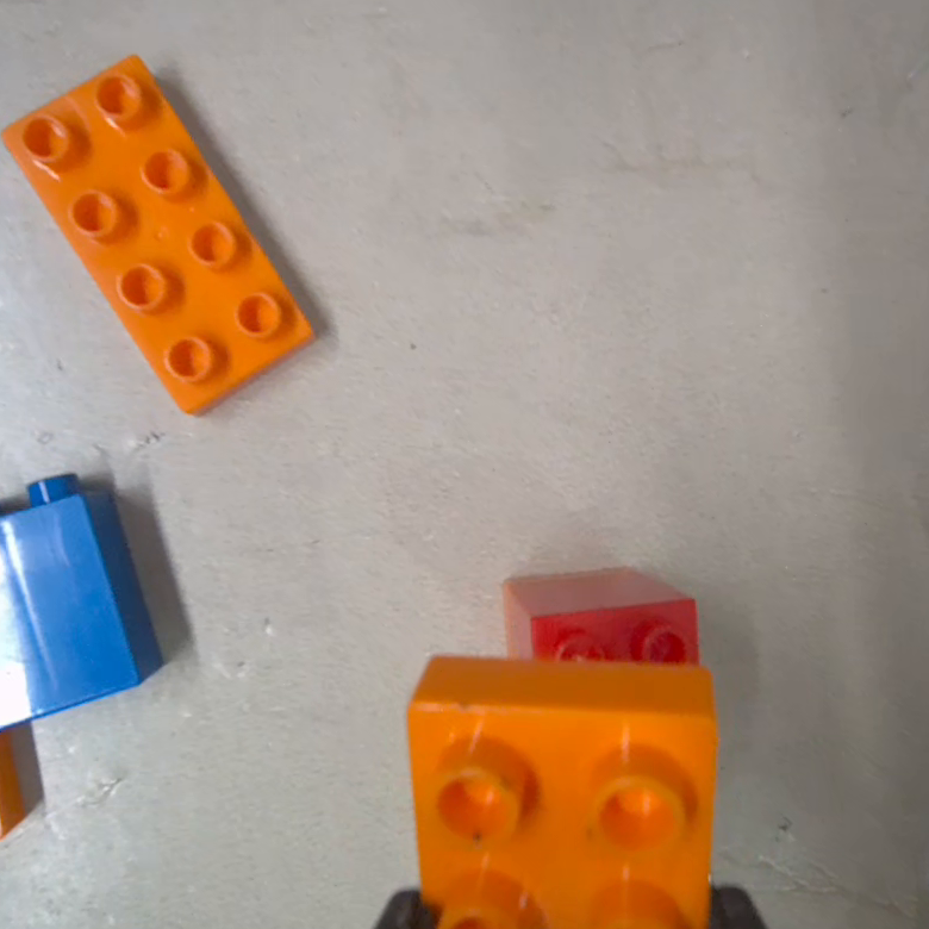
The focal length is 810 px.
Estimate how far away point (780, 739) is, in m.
0.210
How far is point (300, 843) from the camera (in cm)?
18.7
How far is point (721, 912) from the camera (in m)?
0.088
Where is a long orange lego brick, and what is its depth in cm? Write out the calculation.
Pixel: (105, 149)
Edge pixels: (93, 276), (225, 191)
Apparent span = √((225 - 93)² + (276 - 191)²) = 157 px
Actual span ≈ 3.2 cm
Depth = focal length · actual span / apparent span = 810 · 3.2 / 157 = 16.5 cm
